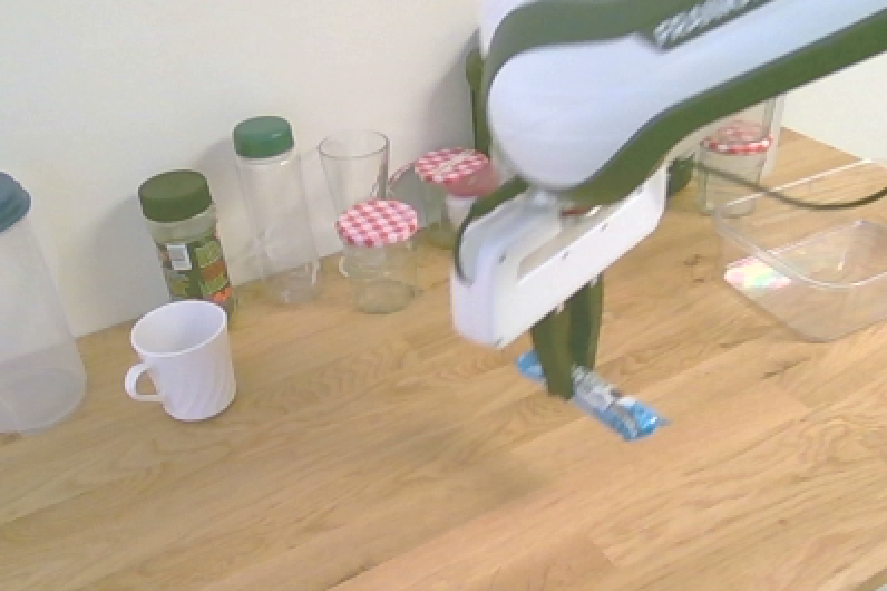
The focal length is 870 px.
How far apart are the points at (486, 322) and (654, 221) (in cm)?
18.2
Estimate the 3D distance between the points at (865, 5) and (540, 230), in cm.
25.7
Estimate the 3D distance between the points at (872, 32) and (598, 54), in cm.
10.5
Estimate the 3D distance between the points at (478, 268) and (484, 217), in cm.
3.1
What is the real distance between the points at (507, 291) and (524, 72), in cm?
17.1
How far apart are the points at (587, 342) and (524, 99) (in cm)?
28.6
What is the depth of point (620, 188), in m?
0.40
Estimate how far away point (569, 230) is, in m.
0.57
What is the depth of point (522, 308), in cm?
55.4
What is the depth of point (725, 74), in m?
0.34
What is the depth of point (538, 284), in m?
0.56
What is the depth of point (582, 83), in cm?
37.1
